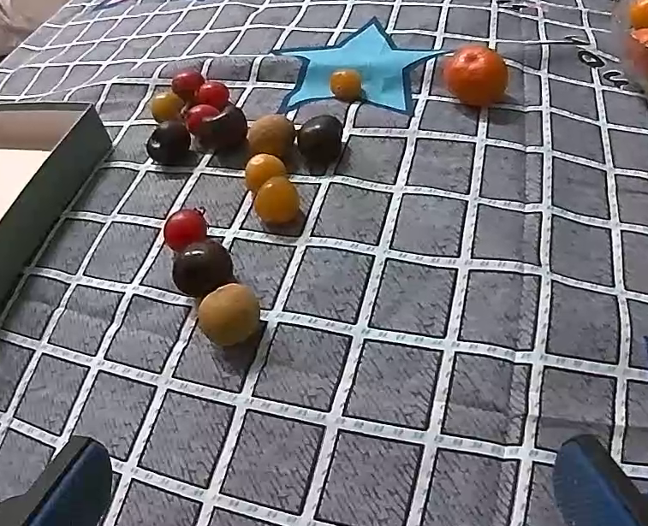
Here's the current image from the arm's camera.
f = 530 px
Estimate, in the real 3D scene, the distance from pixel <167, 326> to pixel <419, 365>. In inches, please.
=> Around 4.6 inches.
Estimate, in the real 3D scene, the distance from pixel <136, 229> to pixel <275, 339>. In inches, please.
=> Around 4.3 inches.
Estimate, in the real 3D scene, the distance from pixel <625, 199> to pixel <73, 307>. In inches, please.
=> Around 11.9 inches.
